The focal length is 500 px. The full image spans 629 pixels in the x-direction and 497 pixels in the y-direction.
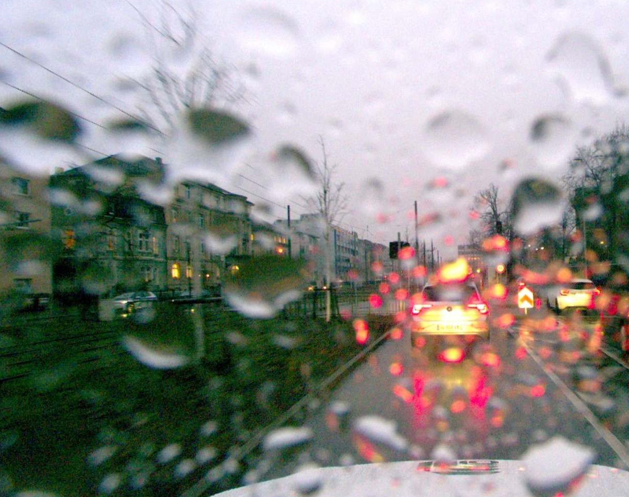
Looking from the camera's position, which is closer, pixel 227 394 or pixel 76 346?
pixel 227 394

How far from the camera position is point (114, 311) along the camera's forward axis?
27117 mm

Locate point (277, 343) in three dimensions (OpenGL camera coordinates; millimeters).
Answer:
(-710, -2200, -12271)

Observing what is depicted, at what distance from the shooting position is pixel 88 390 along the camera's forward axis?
7.99 m

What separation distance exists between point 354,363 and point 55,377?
5.23m

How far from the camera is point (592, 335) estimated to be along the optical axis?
17.1 meters

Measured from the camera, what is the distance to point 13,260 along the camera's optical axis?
160 feet

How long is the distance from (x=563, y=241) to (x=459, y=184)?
1470cm

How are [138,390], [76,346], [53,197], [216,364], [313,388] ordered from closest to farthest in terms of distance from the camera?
[313,388]
[138,390]
[216,364]
[76,346]
[53,197]

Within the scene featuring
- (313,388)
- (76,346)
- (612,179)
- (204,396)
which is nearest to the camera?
(313,388)

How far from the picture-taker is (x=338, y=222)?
687 inches

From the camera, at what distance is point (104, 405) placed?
720 cm

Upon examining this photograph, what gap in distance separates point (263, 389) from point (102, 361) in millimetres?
6663

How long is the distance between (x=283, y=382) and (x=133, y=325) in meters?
18.1

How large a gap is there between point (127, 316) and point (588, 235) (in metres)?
21.9

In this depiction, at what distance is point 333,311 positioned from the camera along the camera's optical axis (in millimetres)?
17036

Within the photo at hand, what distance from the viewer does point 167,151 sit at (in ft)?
29.2

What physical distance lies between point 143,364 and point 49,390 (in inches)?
98.1

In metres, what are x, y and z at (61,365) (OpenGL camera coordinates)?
(-4.93, -2.41, -12.07)

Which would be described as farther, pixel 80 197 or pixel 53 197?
pixel 53 197

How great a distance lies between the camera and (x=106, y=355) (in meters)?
13.3

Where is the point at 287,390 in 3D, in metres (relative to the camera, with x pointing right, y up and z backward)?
(-0.28, -1.79, -6.65)

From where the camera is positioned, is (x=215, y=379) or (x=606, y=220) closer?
(x=215, y=379)
